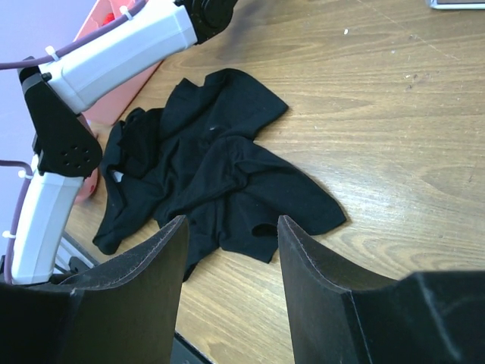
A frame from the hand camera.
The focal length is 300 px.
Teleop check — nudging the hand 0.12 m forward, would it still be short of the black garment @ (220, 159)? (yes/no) yes
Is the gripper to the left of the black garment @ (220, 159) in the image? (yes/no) no
